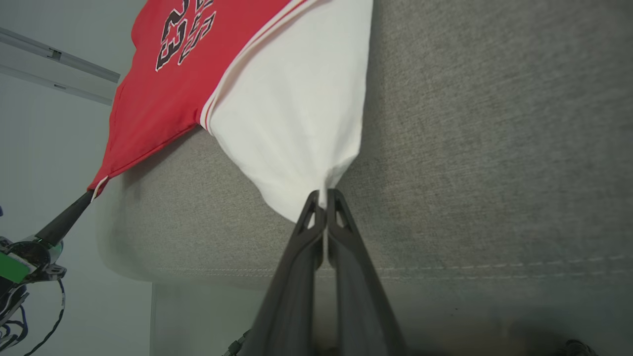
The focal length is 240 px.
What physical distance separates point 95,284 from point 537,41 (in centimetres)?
105.7

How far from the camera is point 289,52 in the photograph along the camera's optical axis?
0.475ft

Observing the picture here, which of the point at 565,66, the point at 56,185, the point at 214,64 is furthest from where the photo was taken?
the point at 56,185

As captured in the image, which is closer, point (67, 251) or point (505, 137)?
point (505, 137)

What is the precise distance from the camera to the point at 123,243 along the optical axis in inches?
13.96

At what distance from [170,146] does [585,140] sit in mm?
297

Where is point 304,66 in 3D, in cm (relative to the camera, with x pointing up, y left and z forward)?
(6.2, 0.6, 13.9)

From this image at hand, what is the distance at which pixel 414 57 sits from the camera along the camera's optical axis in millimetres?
112

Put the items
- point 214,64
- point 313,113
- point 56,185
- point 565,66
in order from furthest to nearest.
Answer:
point 56,185 > point 214,64 > point 313,113 > point 565,66

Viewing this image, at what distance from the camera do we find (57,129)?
2.253 feet

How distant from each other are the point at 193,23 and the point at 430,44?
0.223 metres

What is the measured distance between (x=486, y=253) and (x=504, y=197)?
0.026m

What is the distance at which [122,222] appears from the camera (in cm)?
35.6

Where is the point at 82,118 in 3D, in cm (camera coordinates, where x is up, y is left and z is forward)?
(18.1, 73.2, 74.1)

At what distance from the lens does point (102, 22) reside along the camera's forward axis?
649mm

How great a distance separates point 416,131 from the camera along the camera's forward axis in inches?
4.46

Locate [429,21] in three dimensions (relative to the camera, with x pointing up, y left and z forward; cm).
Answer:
(7.0, -5.1, 10.8)

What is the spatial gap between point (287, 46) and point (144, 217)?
11.03 inches

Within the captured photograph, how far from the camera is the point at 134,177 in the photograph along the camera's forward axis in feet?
1.042

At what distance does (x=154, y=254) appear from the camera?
0.291 meters

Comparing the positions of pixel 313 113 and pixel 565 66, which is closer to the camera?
pixel 565 66

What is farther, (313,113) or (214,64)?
(214,64)

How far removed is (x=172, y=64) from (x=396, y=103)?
23.2cm
